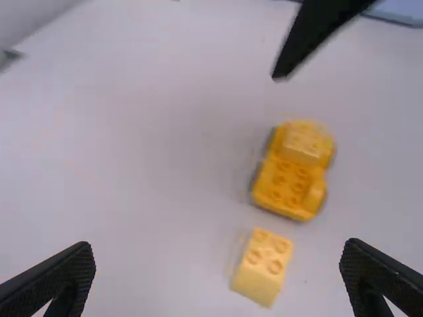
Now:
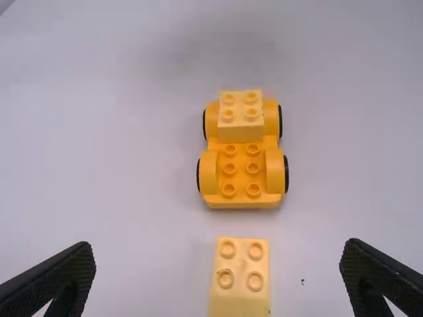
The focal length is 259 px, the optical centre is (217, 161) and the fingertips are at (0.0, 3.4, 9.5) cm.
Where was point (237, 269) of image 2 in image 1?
[265, 253]
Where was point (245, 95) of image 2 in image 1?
[314, 131]
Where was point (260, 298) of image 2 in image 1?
[275, 279]
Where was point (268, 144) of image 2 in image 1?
[316, 174]
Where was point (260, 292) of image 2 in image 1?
[276, 275]
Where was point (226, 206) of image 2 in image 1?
[268, 207]
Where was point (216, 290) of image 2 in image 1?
[245, 262]
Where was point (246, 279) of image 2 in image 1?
[269, 263]
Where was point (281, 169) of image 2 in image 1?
[320, 196]
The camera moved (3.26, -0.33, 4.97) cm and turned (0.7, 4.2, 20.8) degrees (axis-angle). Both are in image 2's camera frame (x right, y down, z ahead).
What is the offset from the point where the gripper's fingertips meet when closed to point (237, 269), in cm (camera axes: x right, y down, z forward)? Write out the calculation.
Same point in image 1: (265, 253)
Lens distortion: small
With the camera's turn undone = (265, 253) rotated by (-0.7, -4.2, -20.8) degrees = (276, 236)
Disparity in x = 276 - 237 = 39 px
Pixels from centre = 276 - 217 = 59 px
Depth = (focal length × move right - pixels from centre × move ahead) / disparity = (259 × 3.26 - 59 × 4.97) / 39 = (844.34 - 293.23) / 39 = 551.11 / 39 = 14.1 cm
Right of the camera = (x - centre x) × depth / focal length = (237 - 217) × 14.1 / 259 = 1.1 cm
Down from the camera = (y - centre y) × depth / focal length = (269 - 161) × 14.1 / 259 = 5.9 cm
Offset = (right, down, depth) - fingertips = (1.1, 5.9, 14.1) - (0.0, 3.4, 9.5) = (1.1, 2.5, 4.6) cm
Is that point where the fingertips would close? no
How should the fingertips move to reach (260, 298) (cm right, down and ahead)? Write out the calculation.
Same point in image 1: (275, 279)
Lens distortion: small
With the camera's turn undone = (275, 279) rotated by (-0.7, -4.2, -20.8) degrees = (294, 256)
Disparity in y = 256 - 298 = -42 px
Pixels from centre = 256 - 161 = 95 px
Depth = (focal length × move down - pixels from centre × move ahead) / disparity = (259 × (-0.33) - 95 × 4.97) / (-42) = (-85.47 - 472.15) / (-42) = -557.62 / (-42) = 13.3 cm
Right of the camera = (x - centre x) × depth / focal length = (260 - 217) × 13.3 / 259 = 2.2 cm
Down from the camera = (y - centre y) × depth / focal length = (298 - 161) × 13.3 / 259 = 7.0 cm
Offset = (right, down, depth) - fingertips = (2.2, 7.0, 13.3) - (0.0, 3.4, 9.5) = (2.2, 3.6, 3.8) cm
Is that point where the fingertips would close? no
